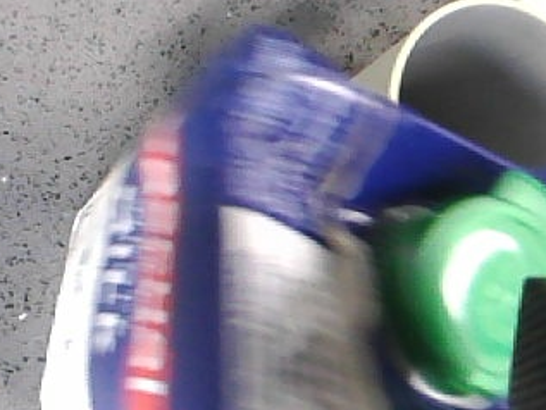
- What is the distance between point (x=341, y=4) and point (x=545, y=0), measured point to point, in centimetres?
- 10.3 centimetres.
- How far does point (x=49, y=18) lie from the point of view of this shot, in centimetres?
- 33.7 centimetres.
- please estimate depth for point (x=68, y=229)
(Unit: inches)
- 12.8 inches.
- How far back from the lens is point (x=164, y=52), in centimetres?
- 34.7 centimetres.
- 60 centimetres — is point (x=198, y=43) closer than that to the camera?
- Yes.
